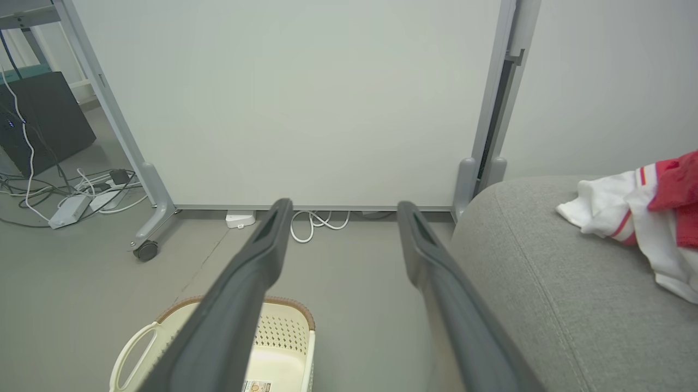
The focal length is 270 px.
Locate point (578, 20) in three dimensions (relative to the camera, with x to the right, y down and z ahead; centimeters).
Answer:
(46.4, -35.1, 50.3)

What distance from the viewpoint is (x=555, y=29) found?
51.8 cm

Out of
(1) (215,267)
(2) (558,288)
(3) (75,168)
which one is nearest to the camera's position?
(2) (558,288)

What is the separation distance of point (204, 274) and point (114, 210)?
2.040 ft

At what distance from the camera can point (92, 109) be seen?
2206 millimetres

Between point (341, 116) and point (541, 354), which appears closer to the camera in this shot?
point (541, 354)

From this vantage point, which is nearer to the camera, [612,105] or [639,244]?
[639,244]

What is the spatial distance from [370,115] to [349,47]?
0.526ft

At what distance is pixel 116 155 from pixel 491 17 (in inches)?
76.33

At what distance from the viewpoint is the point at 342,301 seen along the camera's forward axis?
0.647 metres

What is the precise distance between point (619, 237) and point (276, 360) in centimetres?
57.9

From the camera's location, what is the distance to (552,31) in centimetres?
52.1

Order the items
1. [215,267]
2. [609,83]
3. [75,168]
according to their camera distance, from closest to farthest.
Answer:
[609,83] < [215,267] < [75,168]

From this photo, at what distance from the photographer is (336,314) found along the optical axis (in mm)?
620

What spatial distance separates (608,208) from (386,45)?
1.613ft

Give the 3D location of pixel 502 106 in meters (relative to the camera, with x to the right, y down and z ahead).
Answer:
(0.367, -0.210, 0.620)

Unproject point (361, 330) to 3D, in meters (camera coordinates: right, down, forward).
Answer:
(0.032, 0.299, 0.584)

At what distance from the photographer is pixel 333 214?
925mm

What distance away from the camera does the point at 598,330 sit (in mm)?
213

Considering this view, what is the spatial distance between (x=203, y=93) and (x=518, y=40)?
29.10 inches

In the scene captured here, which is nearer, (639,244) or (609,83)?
(639,244)

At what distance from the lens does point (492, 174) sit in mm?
716

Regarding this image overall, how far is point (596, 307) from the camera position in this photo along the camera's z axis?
0.227m
